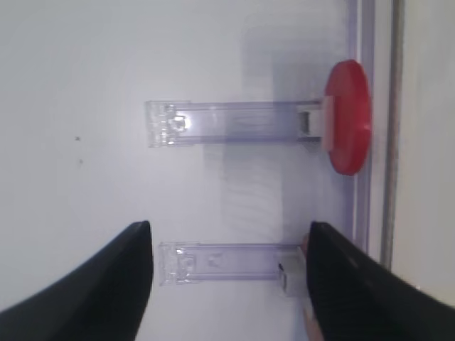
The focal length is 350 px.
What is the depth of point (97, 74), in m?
0.29
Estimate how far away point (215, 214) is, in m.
0.31
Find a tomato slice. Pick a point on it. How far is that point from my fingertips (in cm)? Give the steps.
Where the fingertips would meet: pixel (231, 235), depth ~ 12.1 cm
Tomato slice: pixel (348, 117), depth ~ 22.5 cm
Ahead = object depth - fingertip depth = 22.5 - 12.1 = 10.4 cm
Right of the fingertips ~ 7.7 cm
Down from the fingertips ~ -5.2 cm
Straight-line distance = sqrt(ahead**2 + right**2 + down**2) = sqrt(10.4**2 + 7.7**2 + (-5.2)**2) = 13.9 cm
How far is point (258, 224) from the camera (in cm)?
31.3
